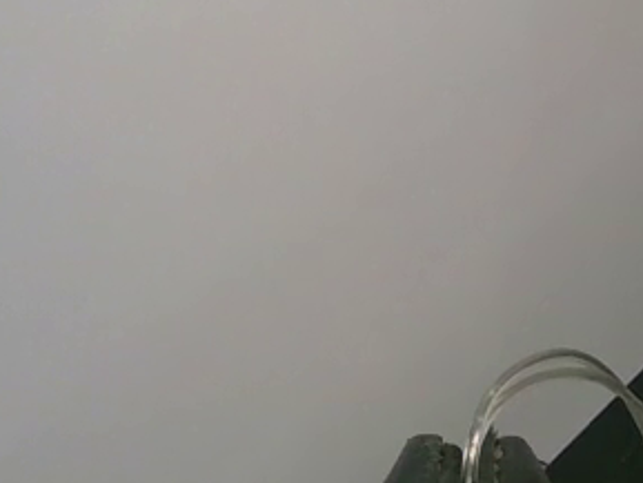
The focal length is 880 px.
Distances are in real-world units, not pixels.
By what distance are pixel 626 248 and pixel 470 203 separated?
7.33 inches

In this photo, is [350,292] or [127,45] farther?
[350,292]

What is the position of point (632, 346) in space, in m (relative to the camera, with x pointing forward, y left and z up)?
(0.886, -0.325, -0.111)

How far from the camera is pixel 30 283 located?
0.713 meters

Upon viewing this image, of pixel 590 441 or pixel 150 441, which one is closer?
pixel 150 441

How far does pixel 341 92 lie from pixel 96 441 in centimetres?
34.7

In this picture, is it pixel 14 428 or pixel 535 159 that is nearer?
pixel 14 428

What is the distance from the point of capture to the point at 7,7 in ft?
2.155

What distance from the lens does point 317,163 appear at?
2.449 feet

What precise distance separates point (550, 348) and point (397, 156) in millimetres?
260

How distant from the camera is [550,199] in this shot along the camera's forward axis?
2.676 feet

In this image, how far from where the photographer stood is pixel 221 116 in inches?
28.18

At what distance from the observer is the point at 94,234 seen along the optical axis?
0.715 m

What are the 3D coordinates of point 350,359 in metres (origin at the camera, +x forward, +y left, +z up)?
(0.802, -0.028, -0.105)

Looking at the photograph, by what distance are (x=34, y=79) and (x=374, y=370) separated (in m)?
0.376

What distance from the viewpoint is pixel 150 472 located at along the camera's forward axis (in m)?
0.778

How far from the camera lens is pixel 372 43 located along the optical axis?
0.732 metres
